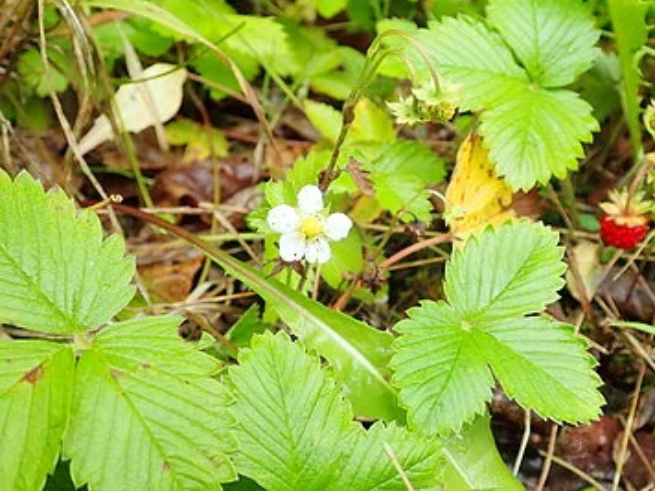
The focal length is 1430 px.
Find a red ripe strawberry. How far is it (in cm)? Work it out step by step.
Position in the image: (624, 221)
Endpoints: (622, 247), (624, 190)
Apparent size = √((624 − 622)² + (247 − 190)²) = 57 px
Physical size ≈ 1.1 cm
Distance from the camera = focal length × physical size / apparent size = 1430 × 1.1 / 57 = 27.6 cm
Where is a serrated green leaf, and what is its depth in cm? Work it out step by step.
Position in the image: (495, 337)
Endpoints: (427, 433), (556, 234)
Apparent size = √((556 − 427)² + (433 − 234)²) = 237 px
Physical size ≈ 4.1 cm
Distance from the camera = focal length × physical size / apparent size = 1430 × 4.1 / 237 = 24.7 cm
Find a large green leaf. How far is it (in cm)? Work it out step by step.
Position in the image: (319, 331)
Endpoints: (124, 210), (403, 416)
Apparent size = √((403 − 124)² + (416 − 210)²) = 347 px
Physical size ≈ 6.4 cm
Distance from the camera = focal length × physical size / apparent size = 1430 × 6.4 / 347 = 26.4 cm
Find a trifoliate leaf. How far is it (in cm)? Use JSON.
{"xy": [527, 89], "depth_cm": 29.0}
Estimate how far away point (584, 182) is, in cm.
32.7
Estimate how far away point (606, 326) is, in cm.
29.4
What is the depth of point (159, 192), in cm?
32.2
